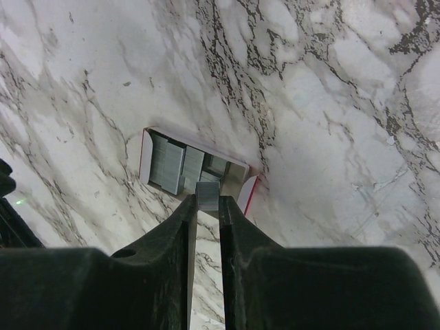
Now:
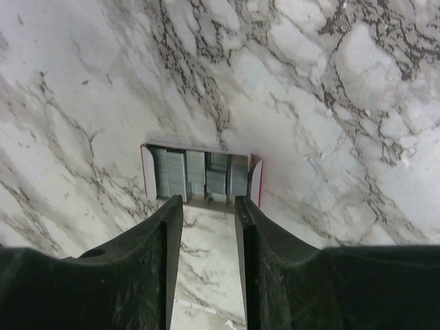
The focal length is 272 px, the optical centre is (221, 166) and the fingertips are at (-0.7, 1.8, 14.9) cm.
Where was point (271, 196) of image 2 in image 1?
[310, 223]
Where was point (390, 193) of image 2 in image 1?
out of view
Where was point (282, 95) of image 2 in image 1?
[337, 116]
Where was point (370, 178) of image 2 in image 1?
[431, 218]
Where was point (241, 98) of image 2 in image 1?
[291, 115]
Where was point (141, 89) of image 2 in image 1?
[183, 95]
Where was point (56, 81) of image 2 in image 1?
[99, 80]
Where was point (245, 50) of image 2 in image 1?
[301, 64]
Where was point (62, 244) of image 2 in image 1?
[87, 239]
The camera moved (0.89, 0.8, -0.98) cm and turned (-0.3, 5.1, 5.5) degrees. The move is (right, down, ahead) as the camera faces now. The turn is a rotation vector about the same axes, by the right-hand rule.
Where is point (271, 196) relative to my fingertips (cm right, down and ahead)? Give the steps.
Same point in image 1: (310, 223)
Lens distortion: small
With the camera's turn undone = (310, 223) rotated by (0.3, -5.1, -5.5) degrees = (289, 213)
Shift in x = 289 - 271 = 18 px
Pixels from centre = 289 - 221 = 68 px
Depth = (focal length × move right - pixels from centre × move ahead) / shift = (272 × 0.89 - 68 × (-0.98)) / 18 = (242.08 - (-66.64)) / 18 = 308.72 / 18 = 17.2 cm
Right of the camera = (x - centre x) × depth / focal length = (271 - 221) × 17.2 / 272 = 3.2 cm
Down from the camera = (y - centre y) × depth / focal length = (196 - 166) × 17.2 / 272 = 1.9 cm
Offset = (right, down, depth) - fingertips = (3.2, 1.9, 17.2) - (-0.7, 1.8, 14.9) = (3.9, 0.1, 2.3) cm
If I closed now, would that point be between the fingertips? maybe
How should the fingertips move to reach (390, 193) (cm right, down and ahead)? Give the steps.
Same point in image 1: out of view, so can't triangulate
Depth ≈ 14.2 cm
Right of the camera = (x - centre x) × depth / focal length = (390 - 221) × 14.2 / 272 = 8.8 cm
Down from the camera = (y - centre y) × depth / focal length = (193 - 166) × 14.2 / 272 = 1.4 cm
Offset = (right, down, depth) - fingertips = (8.8, 1.4, 14.2) - (-0.7, 1.8, 14.9) = (9.5, -0.4, -0.7) cm
If I closed now, would that point be between the fingertips? no
